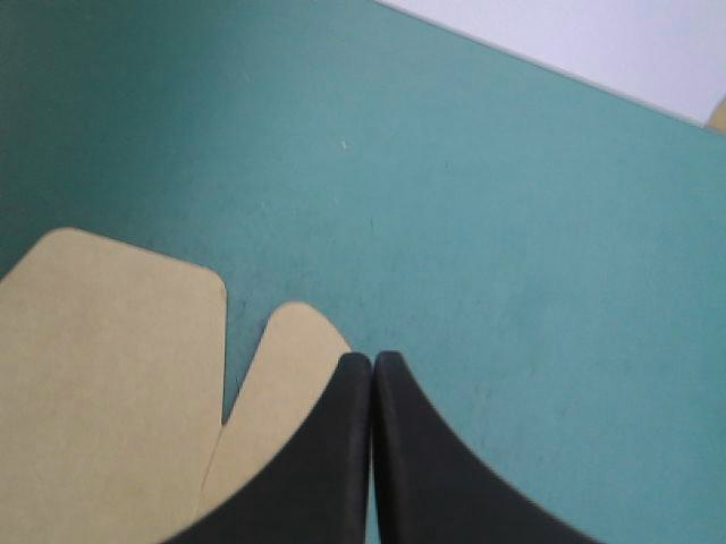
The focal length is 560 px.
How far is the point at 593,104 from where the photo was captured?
537mm

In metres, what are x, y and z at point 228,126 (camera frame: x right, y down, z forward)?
(-0.105, -0.094, 0.442)

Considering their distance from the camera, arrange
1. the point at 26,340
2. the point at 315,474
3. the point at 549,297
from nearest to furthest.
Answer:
the point at 315,474
the point at 26,340
the point at 549,297

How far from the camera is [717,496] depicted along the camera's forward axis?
0.441 meters

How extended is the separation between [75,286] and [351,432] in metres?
0.349

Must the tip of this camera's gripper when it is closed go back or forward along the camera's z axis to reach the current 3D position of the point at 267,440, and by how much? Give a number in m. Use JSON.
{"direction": "forward", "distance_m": 0.257}

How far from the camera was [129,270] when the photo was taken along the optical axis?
0.391 meters

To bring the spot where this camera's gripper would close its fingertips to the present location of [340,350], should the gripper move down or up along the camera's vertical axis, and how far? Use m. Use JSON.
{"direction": "down", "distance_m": 0.045}

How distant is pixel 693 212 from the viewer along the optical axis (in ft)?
1.719

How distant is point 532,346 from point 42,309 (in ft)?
1.159

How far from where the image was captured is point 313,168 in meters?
0.448

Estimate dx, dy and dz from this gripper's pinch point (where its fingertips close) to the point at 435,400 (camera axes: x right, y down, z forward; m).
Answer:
(0.053, 0.082, 0.290)

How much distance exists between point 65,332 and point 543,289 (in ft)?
1.170

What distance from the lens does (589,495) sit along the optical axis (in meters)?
0.418

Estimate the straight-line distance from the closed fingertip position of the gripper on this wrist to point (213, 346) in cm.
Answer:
28.8

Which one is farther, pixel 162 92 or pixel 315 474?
pixel 162 92

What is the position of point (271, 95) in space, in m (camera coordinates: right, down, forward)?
(-0.074, -0.123, 0.460)

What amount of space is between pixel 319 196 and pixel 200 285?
114 mm

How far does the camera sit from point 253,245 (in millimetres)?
417

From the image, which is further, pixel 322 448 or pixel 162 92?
pixel 162 92

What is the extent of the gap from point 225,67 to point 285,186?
0.113 metres

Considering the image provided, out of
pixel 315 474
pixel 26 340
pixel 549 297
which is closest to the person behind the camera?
pixel 315 474

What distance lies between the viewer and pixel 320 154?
453 mm

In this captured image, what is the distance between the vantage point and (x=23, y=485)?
0.340 metres

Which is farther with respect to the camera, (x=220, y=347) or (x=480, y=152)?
(x=480, y=152)

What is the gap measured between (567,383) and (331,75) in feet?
1.042

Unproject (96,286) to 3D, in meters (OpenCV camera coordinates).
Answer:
(-0.179, 0.027, 0.383)
